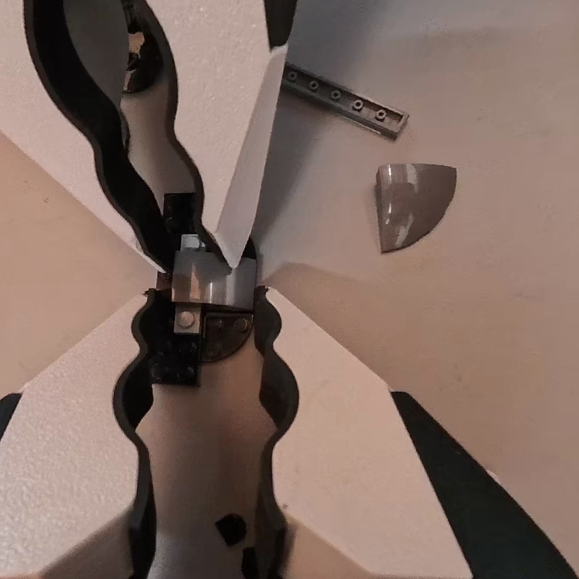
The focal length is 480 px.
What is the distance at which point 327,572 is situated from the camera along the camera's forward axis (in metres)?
0.063

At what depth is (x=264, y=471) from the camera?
0.247 ft

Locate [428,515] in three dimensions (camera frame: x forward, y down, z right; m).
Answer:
(0.071, 0.033, 0.019)

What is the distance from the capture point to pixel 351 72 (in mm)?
175

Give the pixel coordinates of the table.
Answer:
(348, 330)

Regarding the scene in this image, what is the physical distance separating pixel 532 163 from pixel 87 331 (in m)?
0.149

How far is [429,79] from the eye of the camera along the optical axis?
173 millimetres

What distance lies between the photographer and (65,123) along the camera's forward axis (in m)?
0.102

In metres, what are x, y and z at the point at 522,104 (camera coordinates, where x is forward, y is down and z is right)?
(0.171, -0.055, 0.068)

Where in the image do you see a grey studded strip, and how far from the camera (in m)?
(345, 104), 0.169 m

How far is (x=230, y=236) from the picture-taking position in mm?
127

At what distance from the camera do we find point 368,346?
0.151 metres

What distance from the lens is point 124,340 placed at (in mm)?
103
